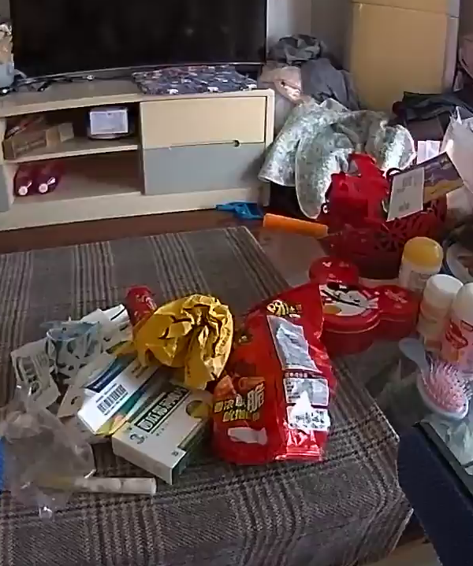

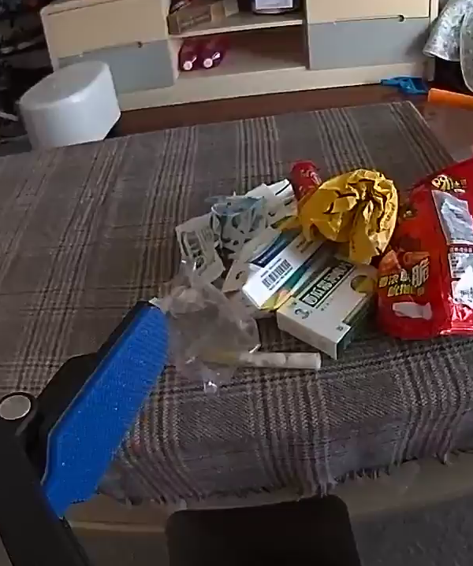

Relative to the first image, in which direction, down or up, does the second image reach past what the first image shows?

down

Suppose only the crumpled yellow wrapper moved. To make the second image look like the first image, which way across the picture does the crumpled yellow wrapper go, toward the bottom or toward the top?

toward the bottom

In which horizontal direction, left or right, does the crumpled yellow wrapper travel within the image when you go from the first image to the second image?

right

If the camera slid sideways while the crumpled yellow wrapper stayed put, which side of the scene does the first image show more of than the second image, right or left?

right

